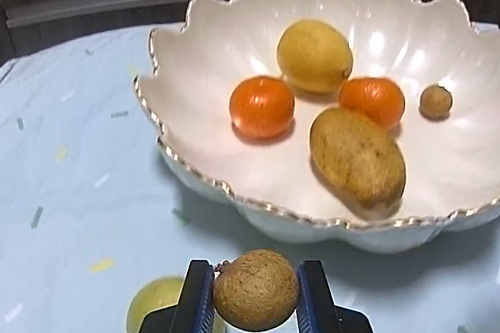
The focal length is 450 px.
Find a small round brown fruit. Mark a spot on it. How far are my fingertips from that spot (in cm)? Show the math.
Where the fingertips would meet: pixel (252, 276), depth ~ 13.1 cm
Small round brown fruit: pixel (256, 290), depth ~ 10.8 cm
Forward = object depth - fingertip depth = 10.8 - 13.1 = -2.3 cm
Right of the fingertips ~ 0.1 cm
Down from the fingertips ~ -0.3 cm
Straight-line distance = sqrt(forward**2 + right**2 + down**2) = sqrt((-2.3)**2 + 0.1**2 + (-0.3)**2) = 2.3 cm
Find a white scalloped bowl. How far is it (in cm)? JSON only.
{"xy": [187, 75], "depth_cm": 32.2}
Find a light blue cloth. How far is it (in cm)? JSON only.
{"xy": [27, 191], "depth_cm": 28.8}
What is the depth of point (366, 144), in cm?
25.9
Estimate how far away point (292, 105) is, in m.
0.305
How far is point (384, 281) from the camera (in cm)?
23.8
